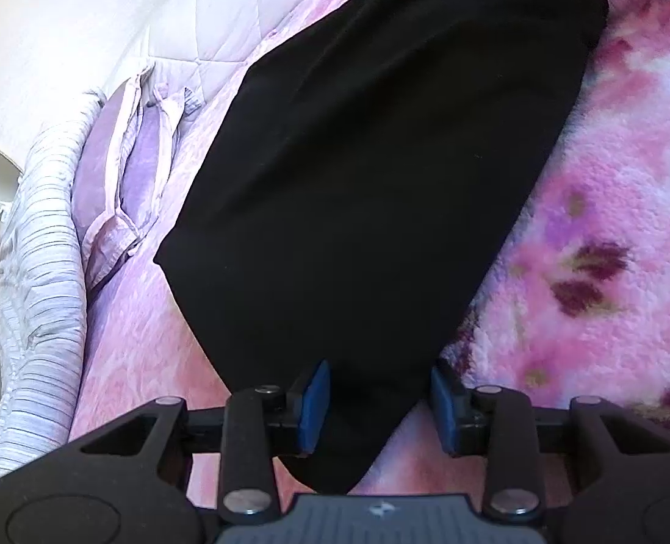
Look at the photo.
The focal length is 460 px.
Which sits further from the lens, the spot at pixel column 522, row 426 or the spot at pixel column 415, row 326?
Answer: the spot at pixel column 415, row 326
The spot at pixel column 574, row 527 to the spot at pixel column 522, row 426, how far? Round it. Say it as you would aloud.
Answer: three centimetres
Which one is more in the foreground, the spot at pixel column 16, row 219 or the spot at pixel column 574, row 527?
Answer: the spot at pixel column 574, row 527
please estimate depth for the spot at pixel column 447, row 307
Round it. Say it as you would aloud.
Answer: fifteen centimetres
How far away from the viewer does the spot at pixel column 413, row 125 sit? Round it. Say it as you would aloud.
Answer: nineteen centimetres
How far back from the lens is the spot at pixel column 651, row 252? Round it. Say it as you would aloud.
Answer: eleven centimetres
